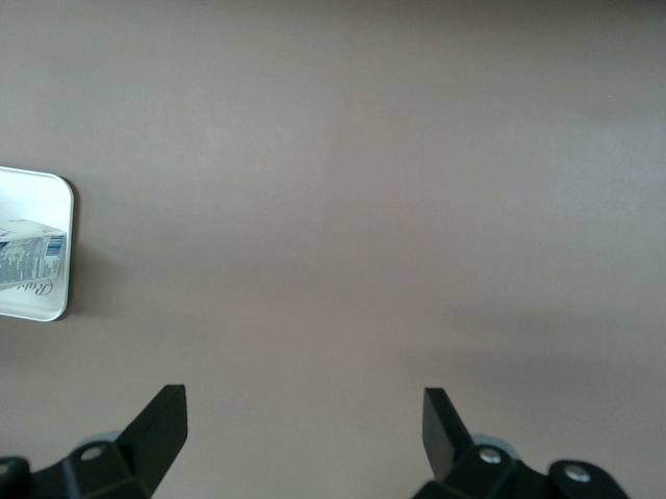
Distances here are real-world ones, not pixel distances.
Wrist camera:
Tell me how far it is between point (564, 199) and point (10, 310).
about 81.8 centimetres
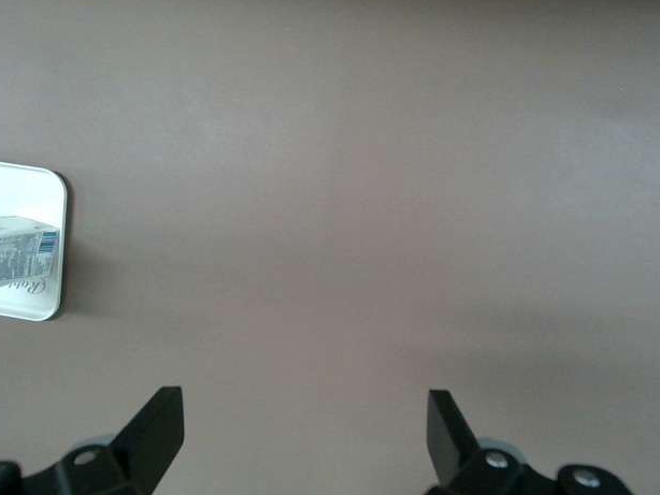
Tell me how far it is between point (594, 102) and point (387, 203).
about 29.1 centimetres
